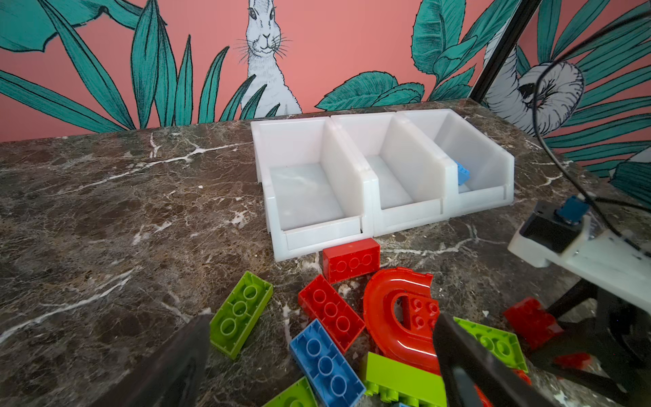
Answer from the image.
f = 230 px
Looking down the gripper's axis, the fingertips are behind the lone lime brick at (241, 309) by 9.2 cm.
Relative to where the gripper currently aims, the upturned blue brick at (326, 363) lies 0.7 cm to the right and 12.0 cm down.
From the fingertips, the distance to the red arch comes to 16.4 cm.
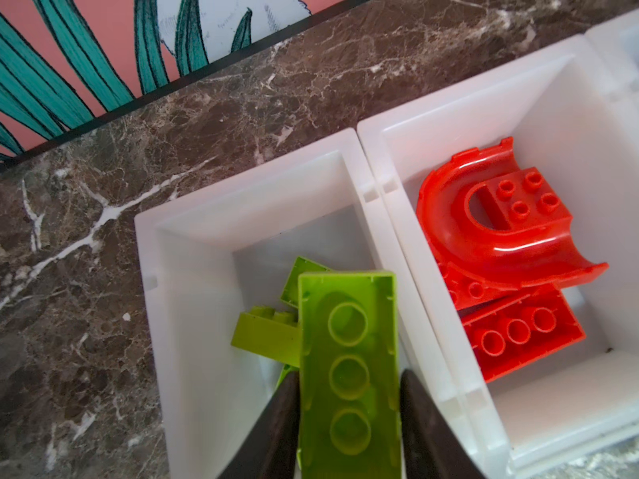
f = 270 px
Relative to where the gripper currently aims, the lime green rectangular plastic brick at (346, 315) lies 0.0 cm to the right and 2.8 cm up.
